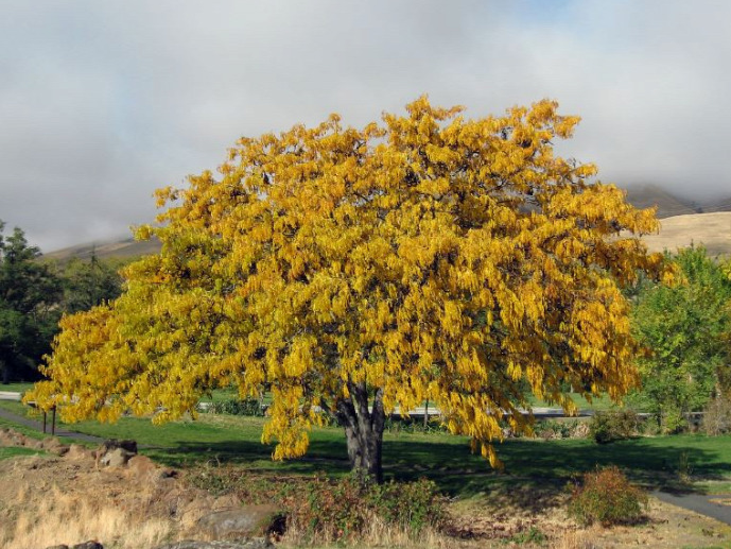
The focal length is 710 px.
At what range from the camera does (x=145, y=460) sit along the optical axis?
78.7 feet

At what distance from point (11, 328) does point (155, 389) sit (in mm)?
60178

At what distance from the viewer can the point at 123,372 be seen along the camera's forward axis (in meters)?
20.9

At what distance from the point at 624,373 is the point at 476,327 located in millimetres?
4207

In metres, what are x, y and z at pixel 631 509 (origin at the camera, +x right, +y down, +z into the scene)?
(7.19, 6.33, 19.06)

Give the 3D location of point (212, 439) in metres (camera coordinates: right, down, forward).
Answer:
(-8.20, 8.83, 37.99)

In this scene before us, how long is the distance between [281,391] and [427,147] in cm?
827

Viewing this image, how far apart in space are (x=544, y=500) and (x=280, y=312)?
11.4 meters

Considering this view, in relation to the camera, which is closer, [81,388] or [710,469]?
[81,388]

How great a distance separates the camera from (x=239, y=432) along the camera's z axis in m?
42.0

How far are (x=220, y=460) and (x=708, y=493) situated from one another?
18.9 metres

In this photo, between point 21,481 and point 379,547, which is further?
point 21,481

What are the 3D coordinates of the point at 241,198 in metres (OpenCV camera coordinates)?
(-4.19, -2.58, 23.88)

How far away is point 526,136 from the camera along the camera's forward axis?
2157cm

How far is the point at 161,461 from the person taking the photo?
28644 millimetres

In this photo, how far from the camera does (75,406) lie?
23068mm

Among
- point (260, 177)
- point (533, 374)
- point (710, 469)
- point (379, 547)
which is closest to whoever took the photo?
point (379, 547)

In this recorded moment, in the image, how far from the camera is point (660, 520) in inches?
793

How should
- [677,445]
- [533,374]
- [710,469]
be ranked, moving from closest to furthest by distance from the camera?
[533,374] → [710,469] → [677,445]

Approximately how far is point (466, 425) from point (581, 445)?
2614 centimetres

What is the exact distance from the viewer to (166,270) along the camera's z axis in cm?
2089

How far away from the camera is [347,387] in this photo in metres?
19.8

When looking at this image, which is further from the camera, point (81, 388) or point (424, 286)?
point (81, 388)
